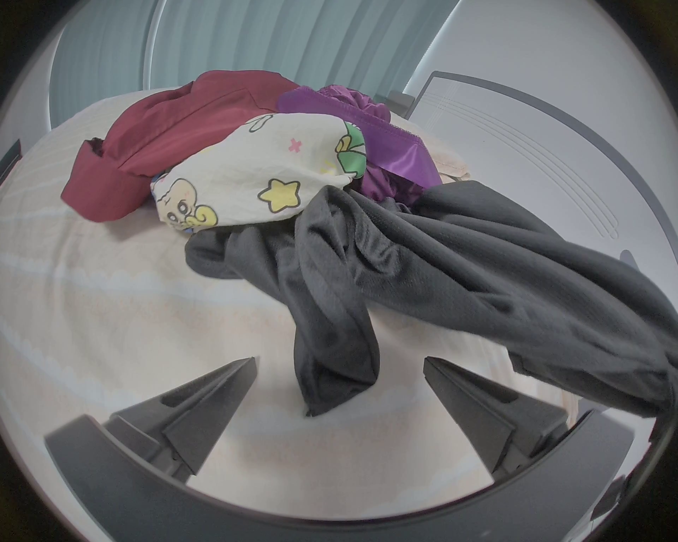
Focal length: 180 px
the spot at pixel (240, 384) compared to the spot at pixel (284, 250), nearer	the spot at pixel (240, 384)
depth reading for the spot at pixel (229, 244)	10.1 cm
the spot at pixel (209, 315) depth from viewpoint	9.8 cm
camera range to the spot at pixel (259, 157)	8.4 cm
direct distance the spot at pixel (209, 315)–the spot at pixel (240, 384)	4.9 cm
